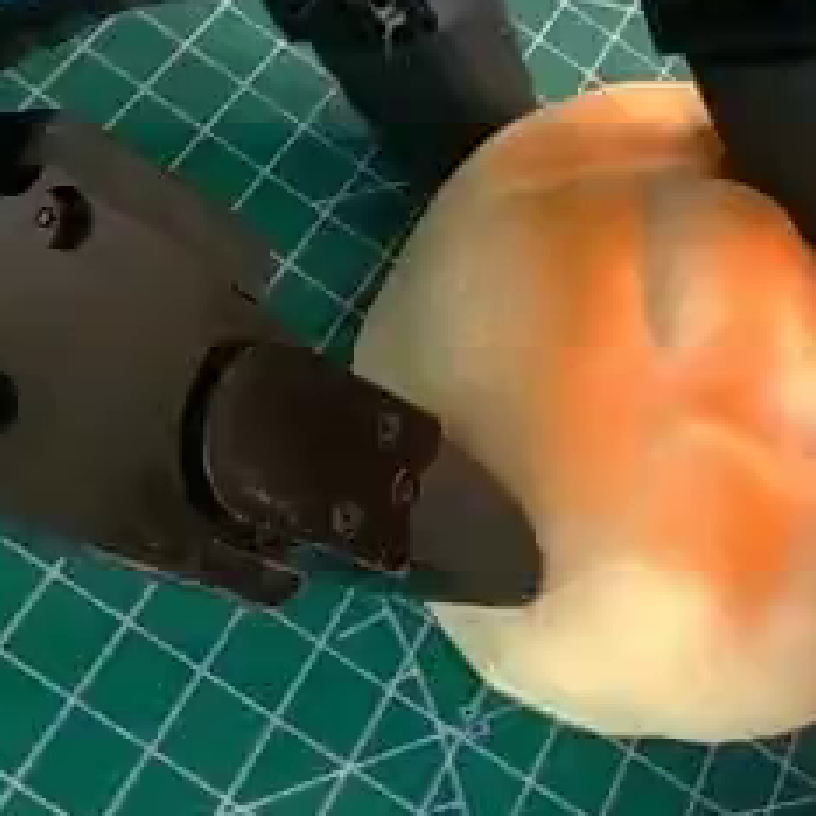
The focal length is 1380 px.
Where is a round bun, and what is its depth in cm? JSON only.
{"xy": [744, 429], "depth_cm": 14.0}
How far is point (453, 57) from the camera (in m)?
0.167
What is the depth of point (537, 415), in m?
0.139
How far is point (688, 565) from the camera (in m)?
0.136
